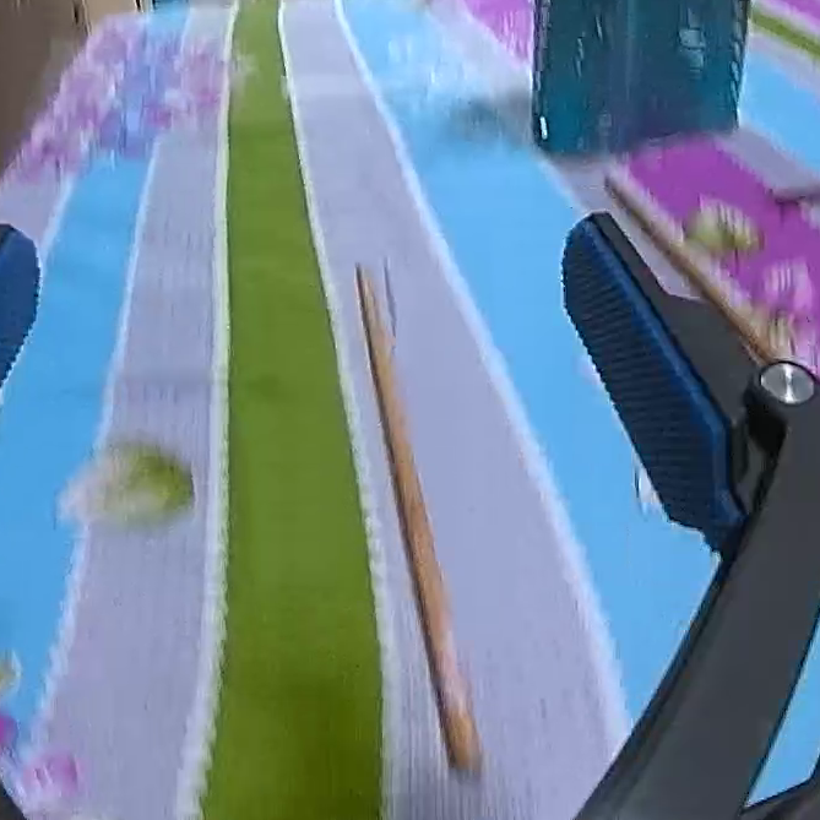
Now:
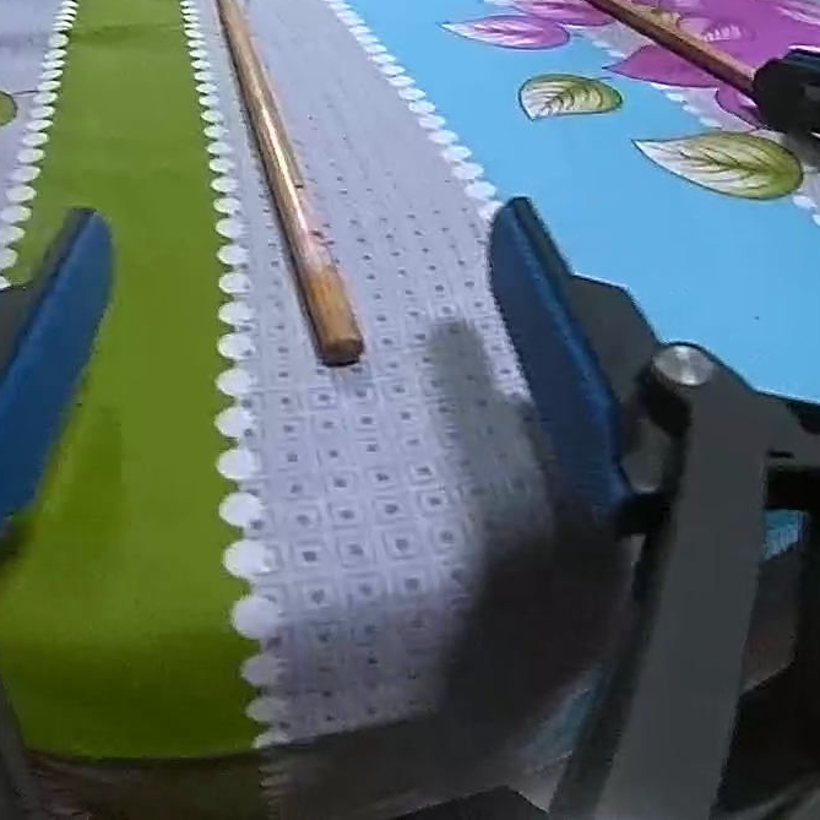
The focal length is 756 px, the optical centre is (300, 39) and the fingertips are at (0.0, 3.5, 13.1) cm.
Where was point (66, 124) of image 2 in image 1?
[242, 527]
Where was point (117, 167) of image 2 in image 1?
[292, 600]
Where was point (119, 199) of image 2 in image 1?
[297, 634]
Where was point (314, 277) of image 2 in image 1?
[454, 718]
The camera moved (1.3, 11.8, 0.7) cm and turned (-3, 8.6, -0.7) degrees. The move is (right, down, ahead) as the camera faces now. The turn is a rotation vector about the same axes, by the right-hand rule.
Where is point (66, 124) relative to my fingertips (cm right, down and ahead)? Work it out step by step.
In image 1: (242, 527)
Lens distortion: too large to triangulate
Depth ≈ 20.3 cm
Right of the camera ≈ -6.5 cm
Down from the camera ≈ 2.4 cm
From the fingertips = (right, down, depth) − fingertips = (-6.5, 2.4, 20.3) − (0.0, 3.5, 13.1) = (-6.5, -1.1, 7.2) cm
Between the fingers? no
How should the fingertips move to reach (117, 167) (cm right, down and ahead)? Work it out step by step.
In image 1: (292, 600)
Lens distortion: too large to triangulate
Depth ≈ 18.2 cm
Right of the camera ≈ -4.6 cm
Down from the camera ≈ 3.2 cm
From the fingertips = (right, down, depth) − fingertips = (-4.6, 3.2, 18.2) − (0.0, 3.5, 13.1) = (-4.6, -0.3, 5.1) cm
Between the fingers? no
